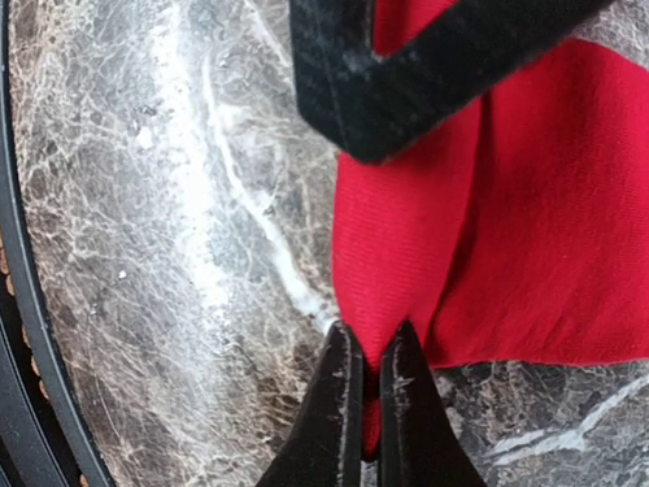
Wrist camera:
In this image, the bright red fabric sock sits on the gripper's right.
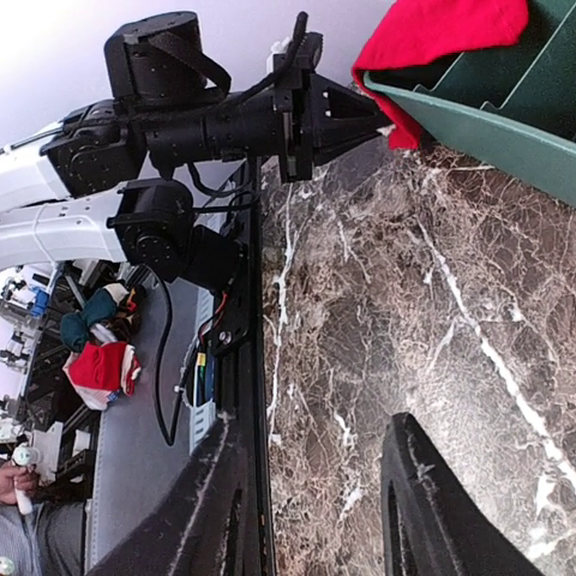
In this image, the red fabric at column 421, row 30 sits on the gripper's right.
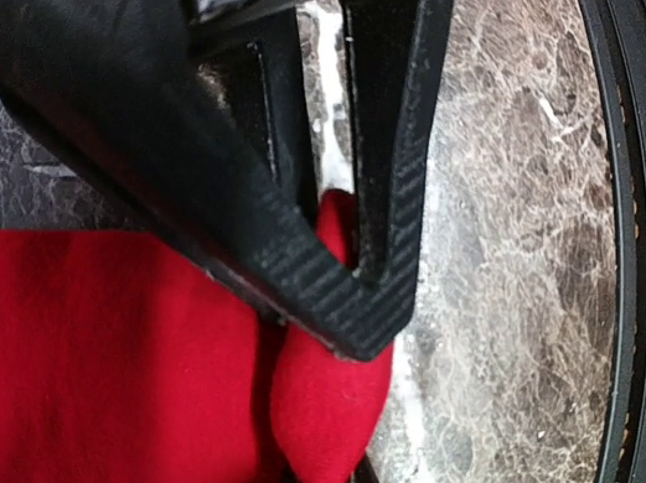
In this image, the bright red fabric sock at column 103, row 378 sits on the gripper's left.
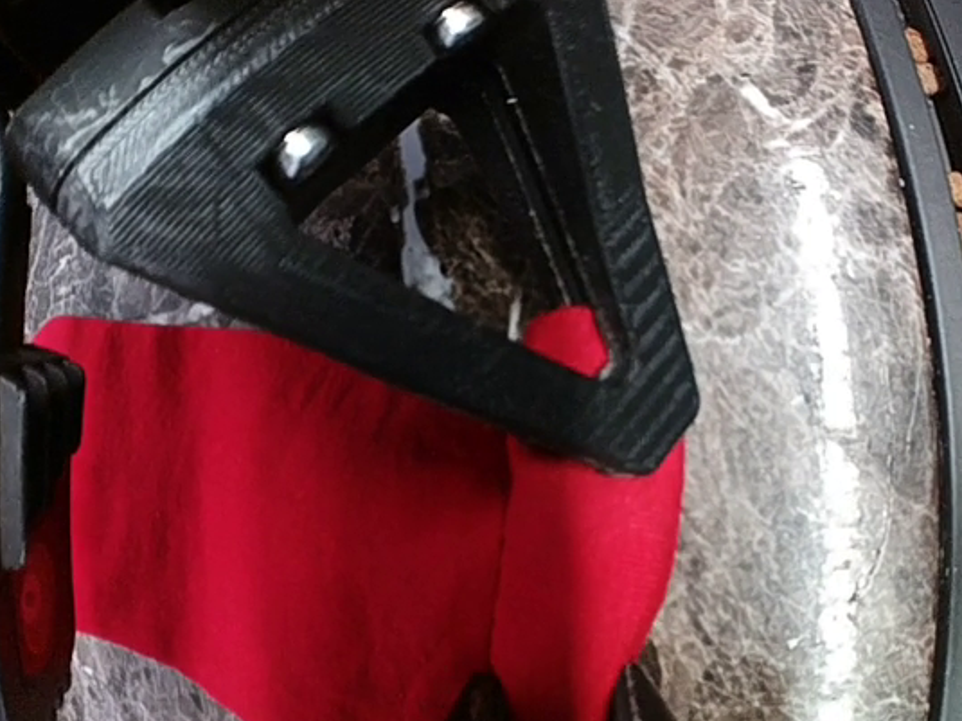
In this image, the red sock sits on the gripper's left.
